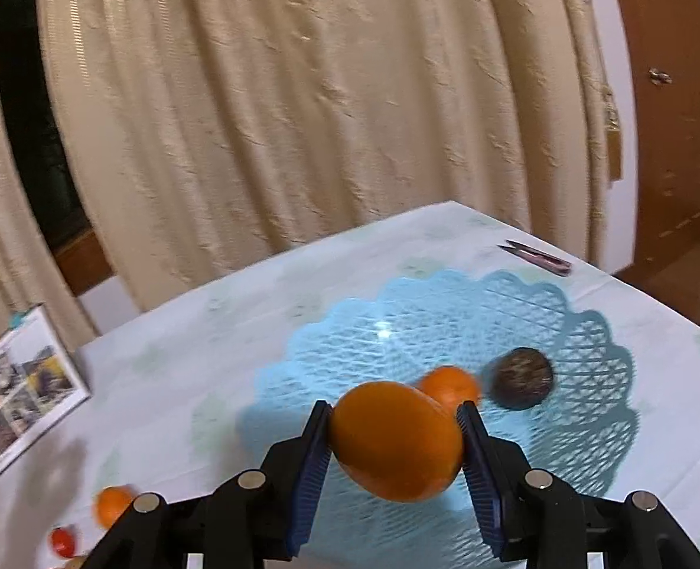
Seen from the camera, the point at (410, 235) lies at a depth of 19.0 in.
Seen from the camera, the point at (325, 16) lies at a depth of 20.0 in.
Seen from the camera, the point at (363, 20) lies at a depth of 24.4 in.
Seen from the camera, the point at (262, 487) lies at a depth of 2.8 in.
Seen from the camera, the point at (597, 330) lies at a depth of 6.8 in.
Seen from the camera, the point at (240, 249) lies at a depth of 29.8 in.
